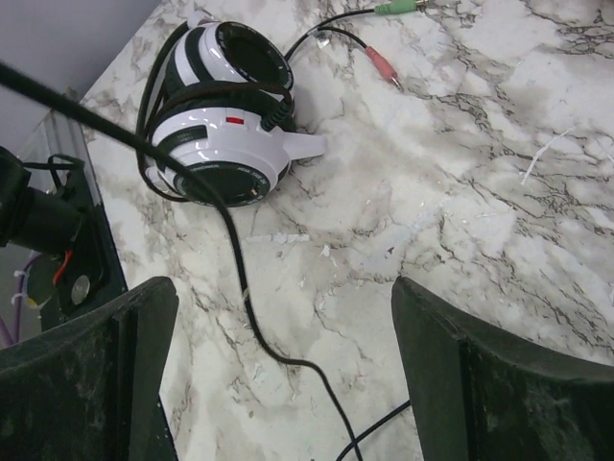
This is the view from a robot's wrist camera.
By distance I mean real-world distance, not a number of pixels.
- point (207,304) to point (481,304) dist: 20.1 cm
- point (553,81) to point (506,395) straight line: 23.5 cm
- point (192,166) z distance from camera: 26.5 cm
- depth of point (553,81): 24.3 cm
